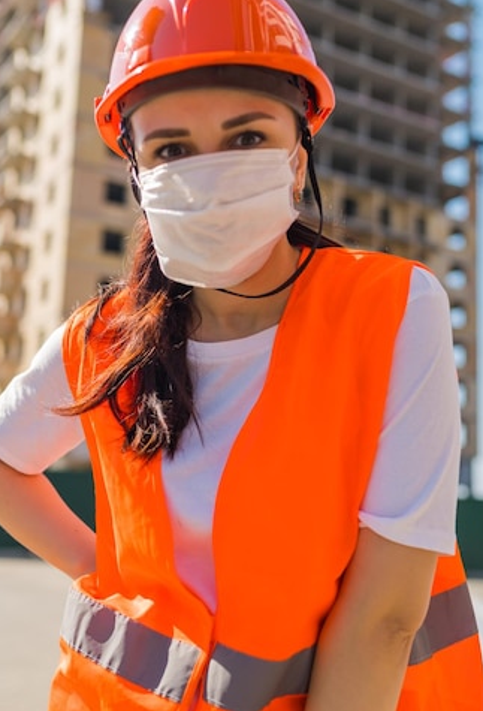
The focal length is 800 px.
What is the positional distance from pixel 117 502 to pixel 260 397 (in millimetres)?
313

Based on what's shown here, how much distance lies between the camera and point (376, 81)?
4573 centimetres

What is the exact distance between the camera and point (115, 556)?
4.23 ft

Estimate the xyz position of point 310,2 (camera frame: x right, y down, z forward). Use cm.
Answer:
(369, -1899, 4343)

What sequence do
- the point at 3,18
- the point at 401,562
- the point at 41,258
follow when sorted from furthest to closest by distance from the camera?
the point at 3,18, the point at 41,258, the point at 401,562

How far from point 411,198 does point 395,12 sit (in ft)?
36.7

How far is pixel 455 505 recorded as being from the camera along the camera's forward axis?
105 centimetres

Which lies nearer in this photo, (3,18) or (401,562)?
(401,562)

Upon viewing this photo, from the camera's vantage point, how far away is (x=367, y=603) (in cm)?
104

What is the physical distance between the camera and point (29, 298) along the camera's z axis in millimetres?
37940

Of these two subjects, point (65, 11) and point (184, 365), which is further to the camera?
point (65, 11)

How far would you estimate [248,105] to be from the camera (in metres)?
1.25

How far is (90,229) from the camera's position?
113 ft

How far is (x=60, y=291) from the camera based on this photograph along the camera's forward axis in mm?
33684

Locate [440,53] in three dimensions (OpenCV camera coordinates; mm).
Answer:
(11803, -17935, 48078)

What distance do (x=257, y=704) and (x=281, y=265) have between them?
69 centimetres

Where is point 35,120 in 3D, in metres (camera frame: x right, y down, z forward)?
(-10.53, -11.97, 40.75)

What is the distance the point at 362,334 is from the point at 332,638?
41 cm

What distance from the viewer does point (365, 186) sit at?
143ft

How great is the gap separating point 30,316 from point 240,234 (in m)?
37.4

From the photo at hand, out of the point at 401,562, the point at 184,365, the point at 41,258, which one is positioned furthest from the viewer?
the point at 41,258

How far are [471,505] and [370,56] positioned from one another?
3425cm

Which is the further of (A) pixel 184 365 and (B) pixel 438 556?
(A) pixel 184 365
